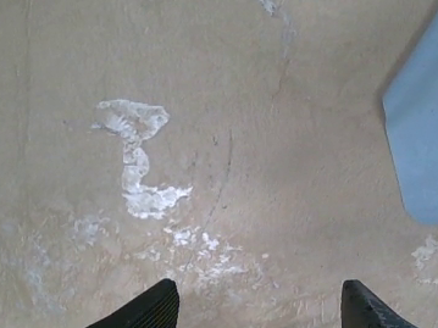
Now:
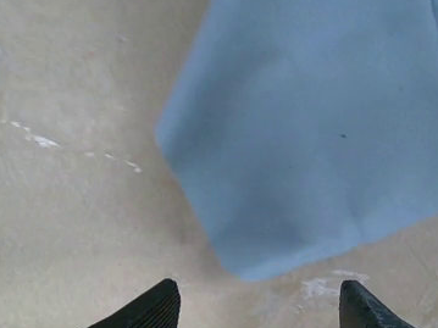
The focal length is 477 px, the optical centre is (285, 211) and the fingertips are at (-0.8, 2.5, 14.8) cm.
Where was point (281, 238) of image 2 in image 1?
out of view
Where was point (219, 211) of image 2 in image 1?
[409, 164]
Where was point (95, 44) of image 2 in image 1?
[355, 37]
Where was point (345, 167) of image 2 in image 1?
out of view
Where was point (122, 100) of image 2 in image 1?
[362, 76]
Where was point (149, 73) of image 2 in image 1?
[384, 60]
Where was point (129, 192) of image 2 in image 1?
[350, 141]
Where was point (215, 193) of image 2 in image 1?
[409, 150]
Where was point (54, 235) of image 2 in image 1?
[290, 166]
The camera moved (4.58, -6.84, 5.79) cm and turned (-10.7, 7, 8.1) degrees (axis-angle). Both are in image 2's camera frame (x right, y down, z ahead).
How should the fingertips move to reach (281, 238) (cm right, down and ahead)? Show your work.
Match in image 1: out of view, so can't triangulate
Depth ≈ 16.7 cm
Right of the camera = (x − centre x) × depth ÷ focal length = (281 − 285) × 16.7 ÷ 477 = -0.1 cm
Down from the camera = (y − centre y) × depth ÷ focal length = (238 − 211) × 16.7 ÷ 477 = 0.9 cm
Offset = (right, down, depth) − fingertips = (-0.1, 0.9, 16.7) − (-0.8, 2.5, 14.8) = (0.7, -1.6, 1.9) cm
Would the fingertips close on that exact spot? no
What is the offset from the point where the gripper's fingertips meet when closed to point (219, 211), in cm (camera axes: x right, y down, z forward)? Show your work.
Match in image 1: (409, 164)
Lens distortion: small
Without the rotation = (409, 164) rotated by (10.7, -7, -8.1) degrees = (338, 60)
Disparity in y = 60 − 211 = -151 px
Pixels from centre = 60 − 211 = -151 px
Depth = (focal length × move down − pixels from centre × move ahead) ÷ disparity = (477 × (-6.84) − (-151) × 5.79) ÷ (-151) = (-3262.68 − (-874.29)) ÷ (-151) = -2388.39 ÷ (-151) = 15.8 cm
Right of the camera = (x − centre x) × depth ÷ focal length = (219 − 285) × 15.8 ÷ 477 = -2.2 cm
Down from the camera = (y − centre y) × depth ÷ focal length = (211 − 211) × 15.8 ÷ 477 = 0.0 cm
Offset = (right, down, depth) − fingertips = (-2.2, 0.0, 15.8) − (-0.8, 2.5, 14.8) = (-1.4, -2.5, 1.0) cm
Would the fingertips close on that exact spot? no
